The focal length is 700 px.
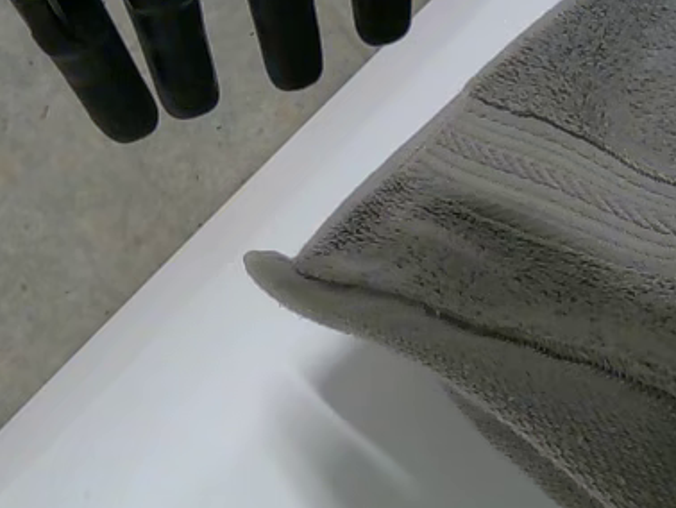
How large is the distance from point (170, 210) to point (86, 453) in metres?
0.269

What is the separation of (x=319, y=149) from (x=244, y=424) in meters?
0.293

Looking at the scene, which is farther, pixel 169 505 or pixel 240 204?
pixel 240 204

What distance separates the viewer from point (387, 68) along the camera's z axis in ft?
1.891

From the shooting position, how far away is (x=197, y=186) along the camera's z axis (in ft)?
2.067

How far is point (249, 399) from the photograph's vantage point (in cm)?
30.0

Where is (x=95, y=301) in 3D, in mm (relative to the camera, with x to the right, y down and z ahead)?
(-206, 41, 614)

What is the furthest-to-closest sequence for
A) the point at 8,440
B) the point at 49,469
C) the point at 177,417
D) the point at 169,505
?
1. the point at 8,440
2. the point at 49,469
3. the point at 177,417
4. the point at 169,505

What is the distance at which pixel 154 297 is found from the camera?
1.833 ft

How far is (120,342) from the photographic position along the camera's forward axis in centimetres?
53.5

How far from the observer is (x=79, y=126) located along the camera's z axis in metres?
0.589

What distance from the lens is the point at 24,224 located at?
586 millimetres

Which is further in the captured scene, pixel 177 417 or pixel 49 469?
pixel 49 469

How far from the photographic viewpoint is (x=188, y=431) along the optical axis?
12.61 inches

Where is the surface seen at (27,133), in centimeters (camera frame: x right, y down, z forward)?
(-24.4, -9.5, 57.7)

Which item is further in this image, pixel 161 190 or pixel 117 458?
pixel 161 190

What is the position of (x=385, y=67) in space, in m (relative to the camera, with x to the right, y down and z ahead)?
(0.040, -0.155, 0.588)

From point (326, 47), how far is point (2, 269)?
0.335 meters

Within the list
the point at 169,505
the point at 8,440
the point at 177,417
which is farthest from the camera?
the point at 8,440

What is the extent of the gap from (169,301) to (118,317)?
10.2 centimetres

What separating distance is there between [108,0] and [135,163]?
0.425ft

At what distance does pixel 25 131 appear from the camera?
1.891 feet

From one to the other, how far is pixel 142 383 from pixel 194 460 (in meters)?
0.140
